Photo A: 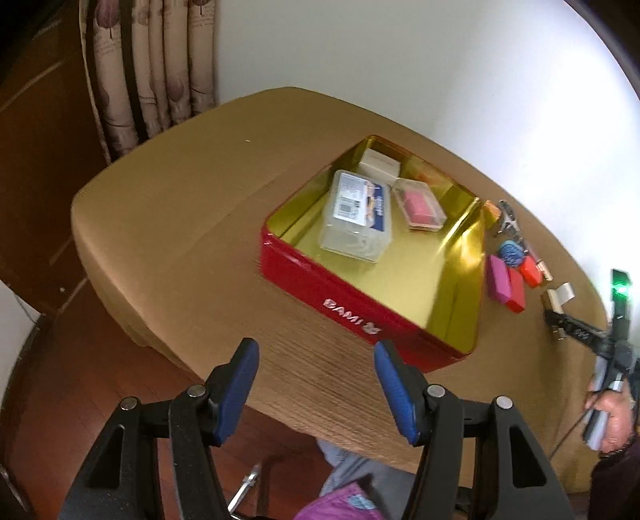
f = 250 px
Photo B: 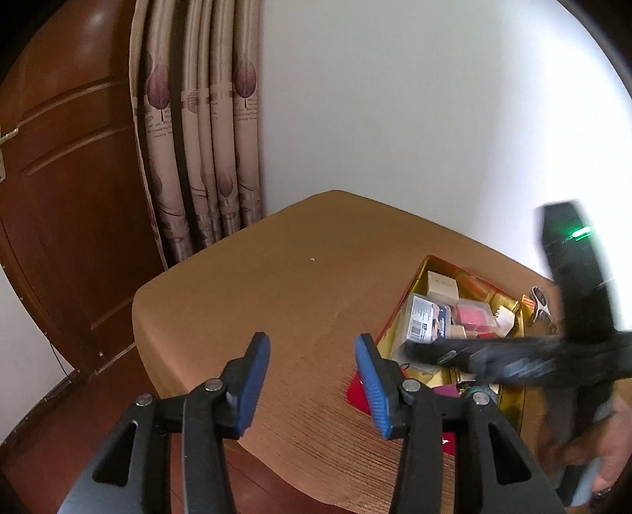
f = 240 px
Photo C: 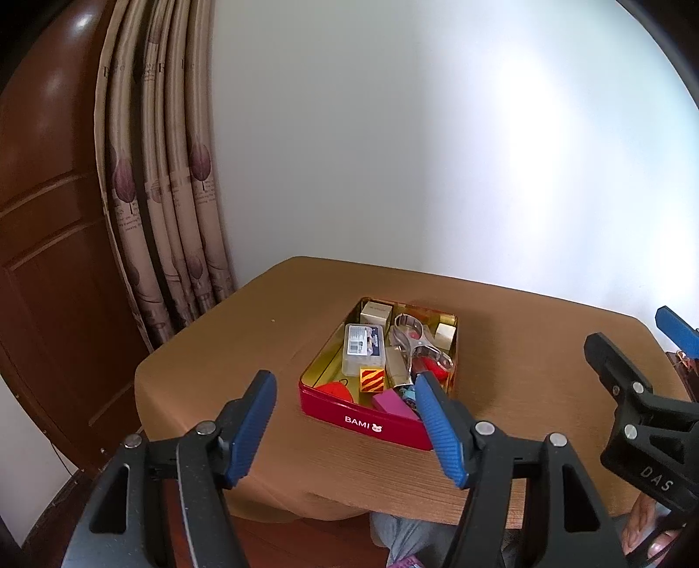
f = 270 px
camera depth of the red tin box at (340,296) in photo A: 176 millimeters
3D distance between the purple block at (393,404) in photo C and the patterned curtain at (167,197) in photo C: 877 millimeters
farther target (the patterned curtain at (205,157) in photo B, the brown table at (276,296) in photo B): the patterned curtain
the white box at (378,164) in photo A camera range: 264 millimeters
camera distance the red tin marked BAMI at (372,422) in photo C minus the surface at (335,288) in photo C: -331 millimeters
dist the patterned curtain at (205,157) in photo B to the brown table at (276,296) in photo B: 587 millimeters
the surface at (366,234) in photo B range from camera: 482 millimeters
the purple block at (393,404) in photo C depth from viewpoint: 308 millimeters
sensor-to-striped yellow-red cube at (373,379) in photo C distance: 328 millimeters
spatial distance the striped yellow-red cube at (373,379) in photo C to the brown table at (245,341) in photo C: 241 millimeters
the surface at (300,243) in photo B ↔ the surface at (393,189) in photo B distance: 342 millimeters
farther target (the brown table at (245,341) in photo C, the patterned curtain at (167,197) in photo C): the patterned curtain
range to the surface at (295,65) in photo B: 555 millimeters
